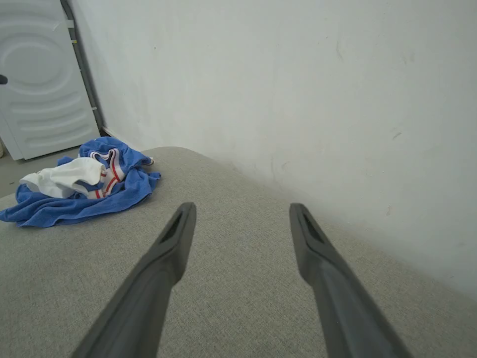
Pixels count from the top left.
- Given the white appliance and the garment @ (62, 179), return the one closer to the camera.
- The garment.
- What is the maximum extent of the garment @ (62, 179)? Round it.
- 12 centimeters.
- How far does the blue cloth lie from the point of view of this shot? Round it.
- 35 centimeters.
